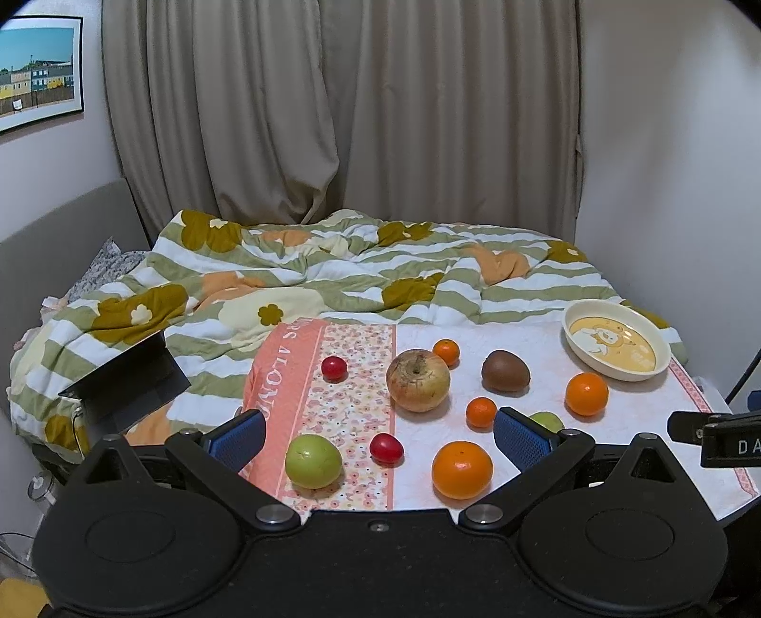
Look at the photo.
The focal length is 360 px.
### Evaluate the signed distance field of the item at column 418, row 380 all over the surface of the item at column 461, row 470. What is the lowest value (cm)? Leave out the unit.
7

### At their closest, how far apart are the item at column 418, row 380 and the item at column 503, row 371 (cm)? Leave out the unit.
6

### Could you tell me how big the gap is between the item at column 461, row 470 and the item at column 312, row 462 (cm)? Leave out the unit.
8

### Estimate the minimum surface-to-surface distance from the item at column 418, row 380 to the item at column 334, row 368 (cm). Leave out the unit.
7

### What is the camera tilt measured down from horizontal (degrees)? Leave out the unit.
33

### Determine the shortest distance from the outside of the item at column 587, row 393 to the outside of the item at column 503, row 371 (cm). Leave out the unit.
5

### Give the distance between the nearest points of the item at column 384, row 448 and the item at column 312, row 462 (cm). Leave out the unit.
4

